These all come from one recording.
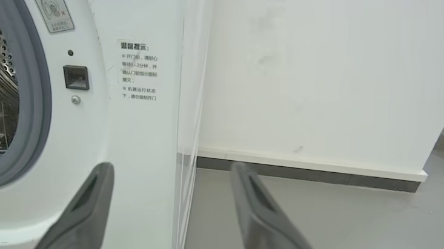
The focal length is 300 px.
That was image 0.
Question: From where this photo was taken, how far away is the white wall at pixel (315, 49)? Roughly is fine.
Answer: 85 centimeters

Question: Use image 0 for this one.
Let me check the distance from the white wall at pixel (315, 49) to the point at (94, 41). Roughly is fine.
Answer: 70 centimeters

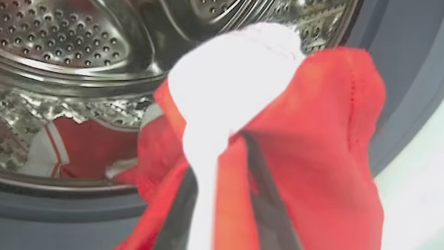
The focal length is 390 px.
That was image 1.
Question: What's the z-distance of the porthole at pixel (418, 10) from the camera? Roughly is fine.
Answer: 19 centimeters

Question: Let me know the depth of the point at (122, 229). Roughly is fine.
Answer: 27 centimeters

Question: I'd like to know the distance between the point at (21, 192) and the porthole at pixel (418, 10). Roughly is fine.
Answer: 28 centimeters

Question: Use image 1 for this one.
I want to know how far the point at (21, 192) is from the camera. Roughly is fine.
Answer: 28 centimeters

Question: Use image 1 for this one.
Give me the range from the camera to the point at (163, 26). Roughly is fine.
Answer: 56 centimeters

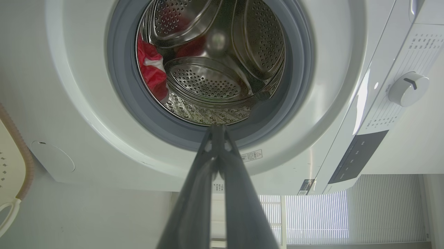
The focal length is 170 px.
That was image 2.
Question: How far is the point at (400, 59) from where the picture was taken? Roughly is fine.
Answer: 25 centimeters

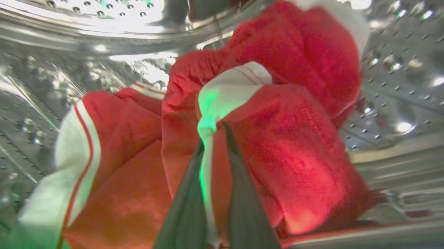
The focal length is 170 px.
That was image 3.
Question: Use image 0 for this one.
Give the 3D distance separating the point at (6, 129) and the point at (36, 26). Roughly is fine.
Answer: 48 centimeters

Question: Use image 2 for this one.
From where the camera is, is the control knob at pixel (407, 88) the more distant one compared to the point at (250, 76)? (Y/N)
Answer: N

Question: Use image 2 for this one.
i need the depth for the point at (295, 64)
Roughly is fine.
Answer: 27 centimeters

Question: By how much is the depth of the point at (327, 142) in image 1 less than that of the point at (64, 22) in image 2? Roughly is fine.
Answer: 15 centimeters

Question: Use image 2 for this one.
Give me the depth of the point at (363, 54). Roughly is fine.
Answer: 25 centimeters

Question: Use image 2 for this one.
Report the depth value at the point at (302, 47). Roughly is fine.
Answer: 26 centimeters

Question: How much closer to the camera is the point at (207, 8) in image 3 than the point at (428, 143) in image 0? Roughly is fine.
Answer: 70 centimeters

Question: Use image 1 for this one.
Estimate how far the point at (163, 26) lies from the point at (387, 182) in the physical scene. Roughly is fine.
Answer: 40 centimeters

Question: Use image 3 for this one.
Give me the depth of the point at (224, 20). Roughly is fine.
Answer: 26 centimeters

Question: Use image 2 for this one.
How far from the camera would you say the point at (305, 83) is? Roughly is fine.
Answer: 29 centimeters

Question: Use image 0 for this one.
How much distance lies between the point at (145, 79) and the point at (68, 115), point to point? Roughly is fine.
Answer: 10 centimeters

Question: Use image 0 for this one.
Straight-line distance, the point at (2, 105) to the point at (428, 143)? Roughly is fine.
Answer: 114 centimeters

